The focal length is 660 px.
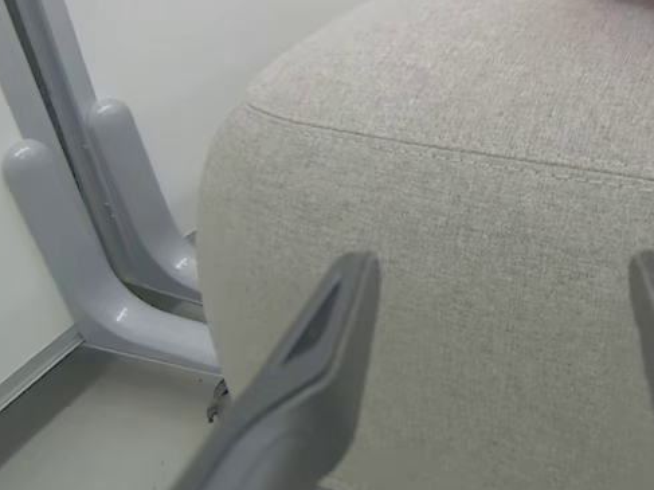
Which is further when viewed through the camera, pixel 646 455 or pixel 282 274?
pixel 282 274

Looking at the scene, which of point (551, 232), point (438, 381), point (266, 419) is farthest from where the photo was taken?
point (438, 381)

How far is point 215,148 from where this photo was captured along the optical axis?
0.37 metres

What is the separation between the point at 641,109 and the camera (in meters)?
0.23

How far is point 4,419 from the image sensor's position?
673 mm

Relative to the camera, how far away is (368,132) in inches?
11.53

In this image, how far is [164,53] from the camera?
651mm

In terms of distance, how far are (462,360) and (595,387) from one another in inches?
2.32

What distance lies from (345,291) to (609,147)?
0.17m

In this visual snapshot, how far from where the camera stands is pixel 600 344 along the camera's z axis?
0.771 feet

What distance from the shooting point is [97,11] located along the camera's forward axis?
587mm

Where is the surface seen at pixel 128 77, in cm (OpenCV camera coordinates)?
(-16.5, -14.6, 62.9)

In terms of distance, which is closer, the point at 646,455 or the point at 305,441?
the point at 305,441

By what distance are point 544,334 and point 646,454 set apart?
6.6 centimetres

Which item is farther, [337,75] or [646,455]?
[337,75]

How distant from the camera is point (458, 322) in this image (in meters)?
0.27

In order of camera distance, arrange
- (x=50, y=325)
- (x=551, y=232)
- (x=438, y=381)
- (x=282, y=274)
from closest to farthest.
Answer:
1. (x=551, y=232)
2. (x=438, y=381)
3. (x=282, y=274)
4. (x=50, y=325)

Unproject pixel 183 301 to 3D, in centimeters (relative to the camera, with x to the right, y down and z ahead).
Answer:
(-12.9, 5.2, 68.4)

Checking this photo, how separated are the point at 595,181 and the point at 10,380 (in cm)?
51.8

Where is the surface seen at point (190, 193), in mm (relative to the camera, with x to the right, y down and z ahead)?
(-130, -52, 717)

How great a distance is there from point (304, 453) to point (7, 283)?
548 mm

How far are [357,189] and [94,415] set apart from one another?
0.46 meters

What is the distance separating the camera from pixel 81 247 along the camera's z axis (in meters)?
0.62
